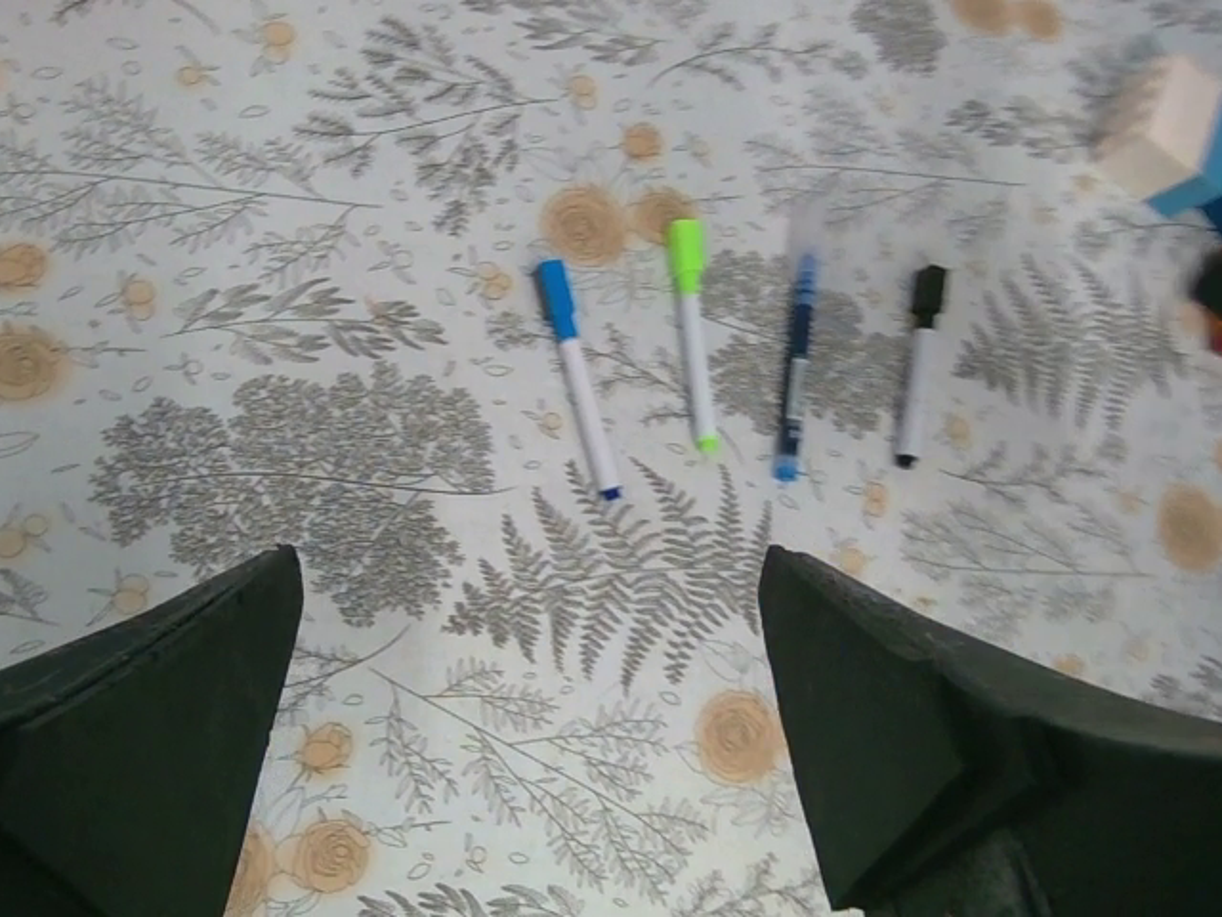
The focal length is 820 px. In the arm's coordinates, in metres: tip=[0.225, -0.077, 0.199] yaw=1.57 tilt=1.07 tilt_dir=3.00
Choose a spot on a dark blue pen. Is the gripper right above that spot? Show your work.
Dark blue pen: pixel (789, 440)
Spot straight below the gripper: (412, 597)
Offset right in the picture ≈ 0.170 m
Offset up in the picture ≈ 0.073 m
Picture right, in the arm's axes = (cos(yaw), sin(yaw)) = (cos(1.57), sin(1.57)) = (0.001, 1.000)
Picture up, in the arm's axes = (-sin(yaw), cos(yaw)) = (-1.000, 0.001)
Move = offset right × picture right + offset up × picture up = 0.170 × (0.001, 1.000) + 0.073 × (-1.000, 0.001) = (-0.073, 0.170) m
Goal = tip + move = (0.225, -0.077) + (-0.073, 0.170) = (0.152, 0.093) m
Distance to move = √((-0.073)² + 0.170²) = 0.185 m
Lined up (within 0.02 m)? 0.185 ≥ 0.02, so no
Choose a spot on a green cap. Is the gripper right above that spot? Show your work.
Green cap: pixel (684, 237)
Spot straight below the gripper: (412, 597)
Offset right in the picture ≈ 0.116 m
Offset up in the picture ≈ 0.163 m
Picture right, in the arm's axes = (cos(yaw), sin(yaw)) = (cos(1.57), sin(1.57)) = (0.001, 1.000)
Picture up, in the arm's axes = (-sin(yaw), cos(yaw)) = (-1.000, 0.001)
Move = offset right × picture right + offset up × picture up = 0.116 × (0.001, 1.000) + 0.163 × (-1.000, 0.001) = (-0.163, 0.116) m
Goal = tip + move = (0.225, -0.077) + (-0.163, 0.116) = (0.062, 0.039) m
Distance to move = √((-0.163)² + 0.116²) = 0.200 m
Lined up (within 0.02 m)? 0.200 ≥ 0.02, so no
